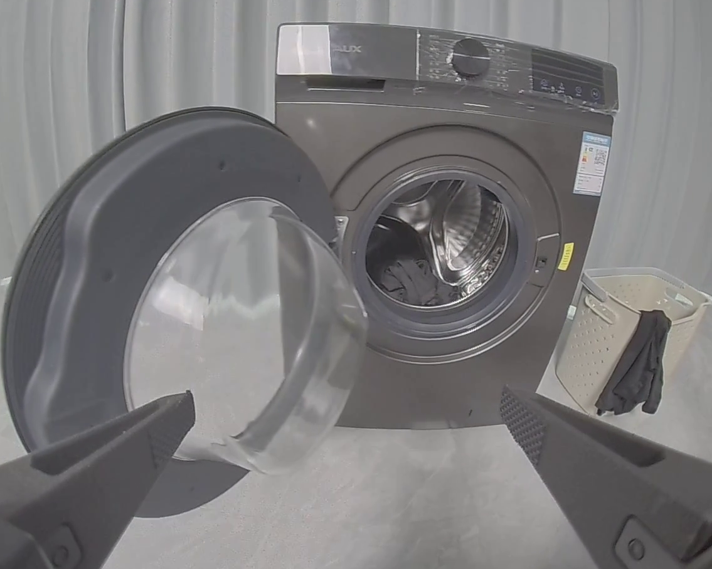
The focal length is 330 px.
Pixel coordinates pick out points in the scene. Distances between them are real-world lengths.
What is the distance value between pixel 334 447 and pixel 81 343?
0.67m

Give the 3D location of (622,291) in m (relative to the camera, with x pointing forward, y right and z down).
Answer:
(0.883, 0.851, 0.053)

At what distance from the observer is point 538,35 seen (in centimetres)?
79.0

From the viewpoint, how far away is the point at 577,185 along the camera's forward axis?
50.0 centimetres

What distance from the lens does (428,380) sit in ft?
2.29

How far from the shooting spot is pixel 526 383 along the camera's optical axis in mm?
717

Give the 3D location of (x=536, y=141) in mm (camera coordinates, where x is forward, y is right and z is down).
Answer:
(466, 302, -227)

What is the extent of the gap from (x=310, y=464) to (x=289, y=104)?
0.72 metres

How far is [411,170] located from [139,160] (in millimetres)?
410

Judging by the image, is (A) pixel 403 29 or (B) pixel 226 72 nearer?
(A) pixel 403 29

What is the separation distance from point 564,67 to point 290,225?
50.7 cm

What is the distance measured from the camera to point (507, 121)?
0.45m

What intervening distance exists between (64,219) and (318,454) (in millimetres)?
710

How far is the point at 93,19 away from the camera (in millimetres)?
660

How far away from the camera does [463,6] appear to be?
775mm

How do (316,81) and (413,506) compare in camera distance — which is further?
(413,506)

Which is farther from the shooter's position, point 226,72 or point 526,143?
point 226,72

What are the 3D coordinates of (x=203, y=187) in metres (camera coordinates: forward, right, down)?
(0.242, -0.125, -0.077)

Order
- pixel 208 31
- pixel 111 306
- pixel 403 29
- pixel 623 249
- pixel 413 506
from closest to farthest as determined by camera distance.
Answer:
pixel 111 306 → pixel 403 29 → pixel 413 506 → pixel 208 31 → pixel 623 249

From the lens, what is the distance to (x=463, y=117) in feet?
1.48

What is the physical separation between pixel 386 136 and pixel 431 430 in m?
0.69

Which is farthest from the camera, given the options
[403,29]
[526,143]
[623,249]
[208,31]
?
[623,249]

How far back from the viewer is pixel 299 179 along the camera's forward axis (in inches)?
14.56
